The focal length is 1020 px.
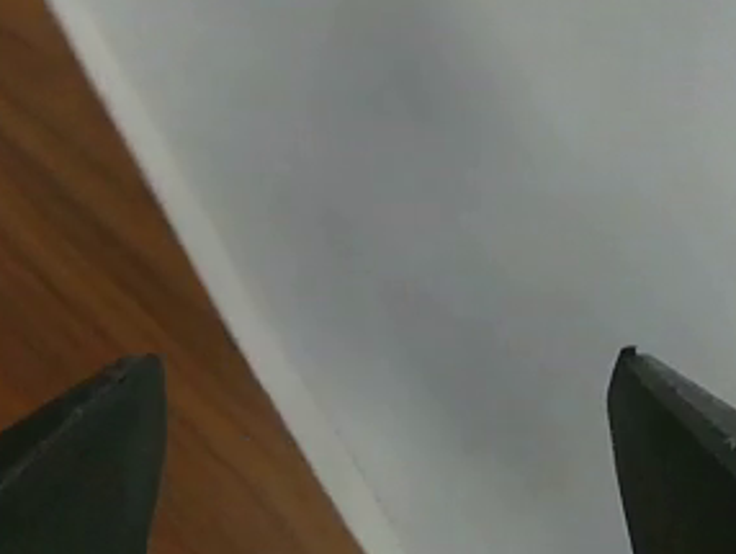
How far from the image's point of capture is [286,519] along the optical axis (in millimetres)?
233

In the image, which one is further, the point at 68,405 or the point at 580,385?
the point at 580,385

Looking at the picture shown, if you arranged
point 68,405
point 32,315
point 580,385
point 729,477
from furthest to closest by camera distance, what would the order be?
1. point 32,315
2. point 580,385
3. point 68,405
4. point 729,477

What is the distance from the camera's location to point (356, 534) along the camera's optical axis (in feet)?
0.756

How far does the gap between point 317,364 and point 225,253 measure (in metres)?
0.032

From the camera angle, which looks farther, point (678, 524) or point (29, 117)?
point (29, 117)

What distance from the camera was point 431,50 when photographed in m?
0.213

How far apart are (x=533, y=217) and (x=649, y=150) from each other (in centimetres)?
2.7

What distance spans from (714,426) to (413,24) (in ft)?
0.417

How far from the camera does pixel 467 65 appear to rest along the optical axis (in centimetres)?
21.2

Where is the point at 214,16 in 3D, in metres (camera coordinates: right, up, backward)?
(-0.033, 0.057, -0.221)

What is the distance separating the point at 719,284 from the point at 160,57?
0.130 m

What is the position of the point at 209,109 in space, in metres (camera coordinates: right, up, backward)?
(-0.035, 0.037, -0.224)

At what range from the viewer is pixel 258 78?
8.70 inches

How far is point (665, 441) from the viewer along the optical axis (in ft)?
0.389

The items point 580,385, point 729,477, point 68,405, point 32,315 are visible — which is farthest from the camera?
point 32,315

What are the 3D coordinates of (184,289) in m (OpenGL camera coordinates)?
(-0.042, -0.003, -0.231)

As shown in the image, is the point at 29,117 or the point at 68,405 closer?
the point at 68,405

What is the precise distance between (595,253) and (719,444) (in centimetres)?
11.0

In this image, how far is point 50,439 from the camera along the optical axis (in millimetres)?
108

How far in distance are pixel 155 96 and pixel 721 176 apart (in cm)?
12.3

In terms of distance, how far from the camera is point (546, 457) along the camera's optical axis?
21.9 centimetres

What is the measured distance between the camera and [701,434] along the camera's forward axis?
10.8 cm
